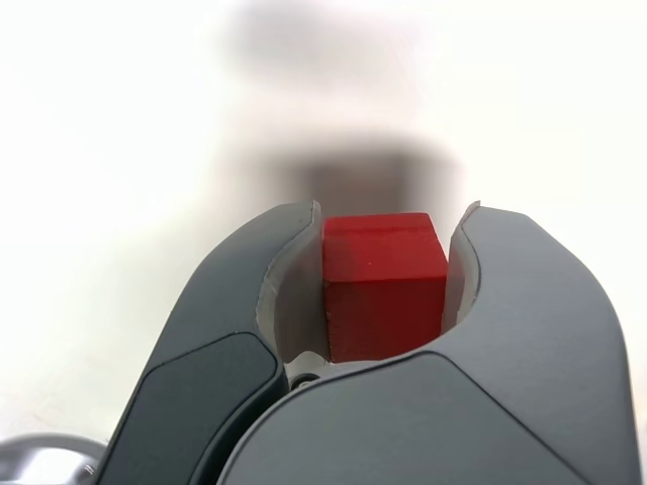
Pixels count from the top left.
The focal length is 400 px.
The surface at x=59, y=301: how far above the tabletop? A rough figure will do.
0 cm

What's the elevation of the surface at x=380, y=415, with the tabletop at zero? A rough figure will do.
15 cm

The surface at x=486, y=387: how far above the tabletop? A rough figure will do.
15 cm

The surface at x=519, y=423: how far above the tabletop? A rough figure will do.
15 cm

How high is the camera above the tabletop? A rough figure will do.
18 cm

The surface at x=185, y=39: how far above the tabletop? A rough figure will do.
0 cm

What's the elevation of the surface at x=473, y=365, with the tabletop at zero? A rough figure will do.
14 cm

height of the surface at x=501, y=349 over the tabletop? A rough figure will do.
14 cm

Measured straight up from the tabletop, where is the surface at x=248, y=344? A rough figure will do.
13 cm

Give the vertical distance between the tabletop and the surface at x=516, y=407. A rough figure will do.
15 cm

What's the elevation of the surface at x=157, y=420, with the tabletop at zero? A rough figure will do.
14 cm

